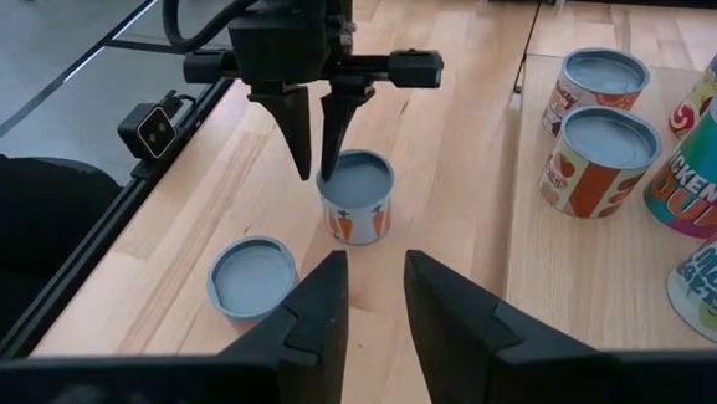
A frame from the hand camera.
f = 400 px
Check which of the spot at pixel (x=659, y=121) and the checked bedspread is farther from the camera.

Checked bedspread not visible.

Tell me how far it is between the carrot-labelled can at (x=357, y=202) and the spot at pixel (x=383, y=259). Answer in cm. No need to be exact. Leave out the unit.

5

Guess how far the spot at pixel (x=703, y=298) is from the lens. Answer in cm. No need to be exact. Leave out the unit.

24

